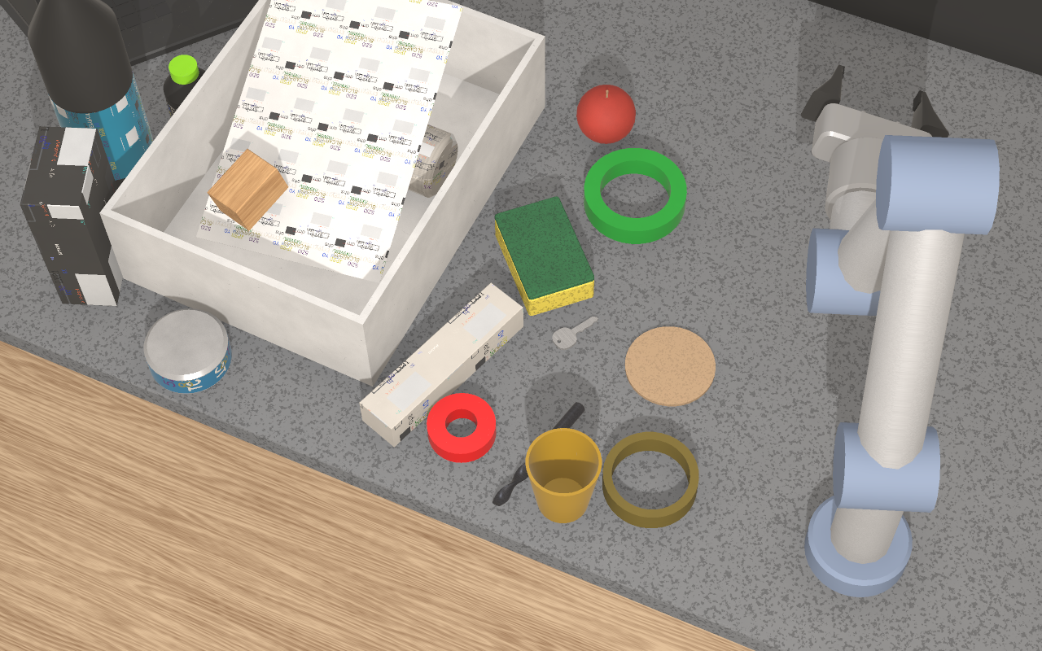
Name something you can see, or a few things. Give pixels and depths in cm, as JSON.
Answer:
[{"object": "block", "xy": [247, 190], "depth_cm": 179.2}, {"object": "coaster", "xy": [670, 366], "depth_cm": 182.1}]

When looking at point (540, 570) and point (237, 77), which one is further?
point (540, 570)

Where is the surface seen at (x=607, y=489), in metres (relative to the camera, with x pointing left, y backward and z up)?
(-0.084, -1.727, -0.158)

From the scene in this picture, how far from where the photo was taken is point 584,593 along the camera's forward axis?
2.522 metres

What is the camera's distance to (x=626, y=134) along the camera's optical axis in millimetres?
1953

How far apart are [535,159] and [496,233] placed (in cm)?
11.5

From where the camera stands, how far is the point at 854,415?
5.884 feet

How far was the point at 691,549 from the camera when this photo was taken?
1.719 m

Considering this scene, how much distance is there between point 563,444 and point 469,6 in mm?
617

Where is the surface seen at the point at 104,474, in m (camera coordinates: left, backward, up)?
(0.611, -2.628, -0.218)

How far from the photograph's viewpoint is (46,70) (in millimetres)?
1762

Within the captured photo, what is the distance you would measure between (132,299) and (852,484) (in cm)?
78.8

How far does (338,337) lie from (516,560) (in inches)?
34.21

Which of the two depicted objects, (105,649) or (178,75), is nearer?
(178,75)

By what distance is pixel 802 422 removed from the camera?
5.872 ft

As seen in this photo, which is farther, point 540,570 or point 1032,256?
point 540,570

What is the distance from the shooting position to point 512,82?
6.129 ft

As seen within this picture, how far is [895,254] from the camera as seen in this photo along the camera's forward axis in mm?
1415
